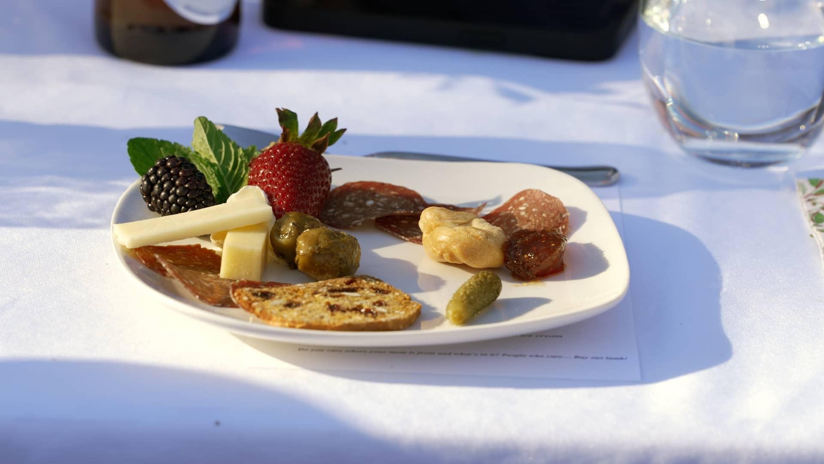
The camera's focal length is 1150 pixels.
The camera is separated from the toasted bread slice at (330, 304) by 41.9 centimetres.
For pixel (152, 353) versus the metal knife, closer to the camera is pixel (152, 353).
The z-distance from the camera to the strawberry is 49.1 centimetres.
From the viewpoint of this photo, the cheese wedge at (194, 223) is 45.4 centimetres away.
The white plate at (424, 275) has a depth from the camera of 46.4 centimetres.
